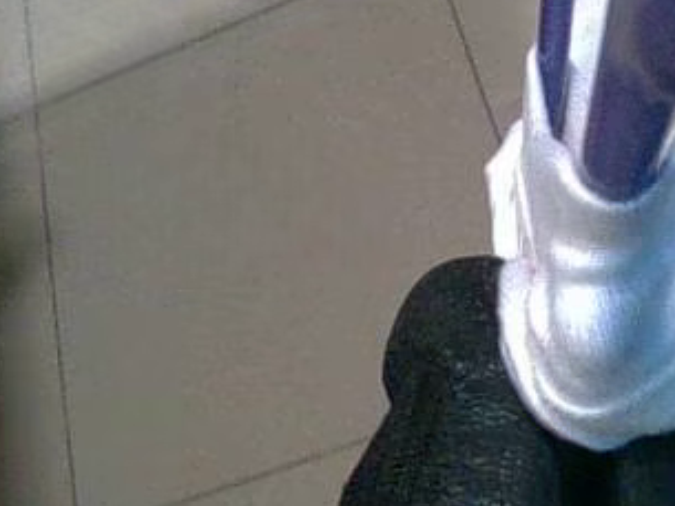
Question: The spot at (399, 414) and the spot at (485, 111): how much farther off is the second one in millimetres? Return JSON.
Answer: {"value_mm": 884}

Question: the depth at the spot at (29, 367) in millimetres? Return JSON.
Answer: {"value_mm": 1054}

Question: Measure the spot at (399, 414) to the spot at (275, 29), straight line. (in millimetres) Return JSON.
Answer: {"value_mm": 1063}

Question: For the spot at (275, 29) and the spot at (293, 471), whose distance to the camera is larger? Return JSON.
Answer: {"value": "spot at (275, 29)"}

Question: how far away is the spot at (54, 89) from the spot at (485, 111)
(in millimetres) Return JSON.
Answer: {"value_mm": 558}

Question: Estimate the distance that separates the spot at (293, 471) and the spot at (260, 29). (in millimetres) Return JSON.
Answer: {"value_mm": 525}

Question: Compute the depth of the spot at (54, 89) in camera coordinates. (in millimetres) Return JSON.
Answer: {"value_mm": 1175}

